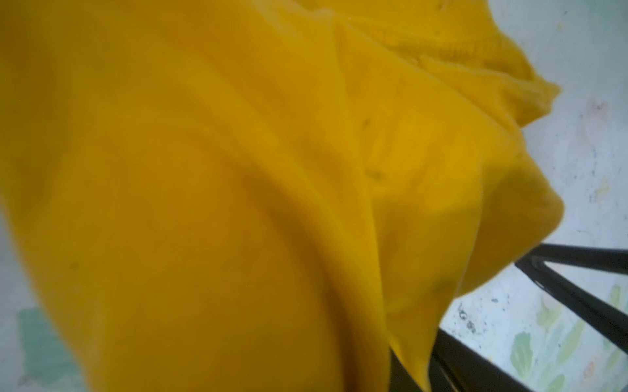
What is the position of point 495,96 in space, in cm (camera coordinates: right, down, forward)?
(9.6, -4.4, 11.2)

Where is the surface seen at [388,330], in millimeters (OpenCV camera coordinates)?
(35, 56, 92)

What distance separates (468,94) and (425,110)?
1.30 inches

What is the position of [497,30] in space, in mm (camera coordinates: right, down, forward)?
(100, -77, 114)

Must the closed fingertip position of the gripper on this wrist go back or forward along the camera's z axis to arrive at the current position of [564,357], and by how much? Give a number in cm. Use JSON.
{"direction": "forward", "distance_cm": 12.1}

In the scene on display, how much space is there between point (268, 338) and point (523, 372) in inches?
9.99

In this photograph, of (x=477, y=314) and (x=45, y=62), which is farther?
(x=477, y=314)

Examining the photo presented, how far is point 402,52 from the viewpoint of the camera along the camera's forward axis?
0.093m

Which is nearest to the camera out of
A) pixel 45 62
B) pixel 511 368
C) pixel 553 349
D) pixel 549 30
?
pixel 45 62

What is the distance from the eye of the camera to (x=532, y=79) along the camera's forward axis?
129mm

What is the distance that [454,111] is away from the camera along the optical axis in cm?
9.5

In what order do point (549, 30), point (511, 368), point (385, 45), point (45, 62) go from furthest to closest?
point (511, 368) > point (549, 30) > point (385, 45) > point (45, 62)

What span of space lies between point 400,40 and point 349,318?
0.338 ft

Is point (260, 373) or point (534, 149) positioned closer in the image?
point (260, 373)

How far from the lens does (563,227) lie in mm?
179

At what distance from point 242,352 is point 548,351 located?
0.289 metres

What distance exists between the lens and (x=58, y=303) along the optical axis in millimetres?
70

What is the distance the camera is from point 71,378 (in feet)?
0.249

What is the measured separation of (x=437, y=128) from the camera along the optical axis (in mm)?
92

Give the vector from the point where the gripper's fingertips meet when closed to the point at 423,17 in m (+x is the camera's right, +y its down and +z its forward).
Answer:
(0.052, -0.121, 0.001)

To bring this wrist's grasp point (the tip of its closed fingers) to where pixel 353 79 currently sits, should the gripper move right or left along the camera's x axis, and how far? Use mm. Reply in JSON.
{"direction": "right", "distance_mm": 19}

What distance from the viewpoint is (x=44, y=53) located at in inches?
2.43

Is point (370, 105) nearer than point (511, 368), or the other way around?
point (370, 105)

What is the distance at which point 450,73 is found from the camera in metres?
0.102

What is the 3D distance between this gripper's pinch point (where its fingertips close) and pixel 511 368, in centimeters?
21.2

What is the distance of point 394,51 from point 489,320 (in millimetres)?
187

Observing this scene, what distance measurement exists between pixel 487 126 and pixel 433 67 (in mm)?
35
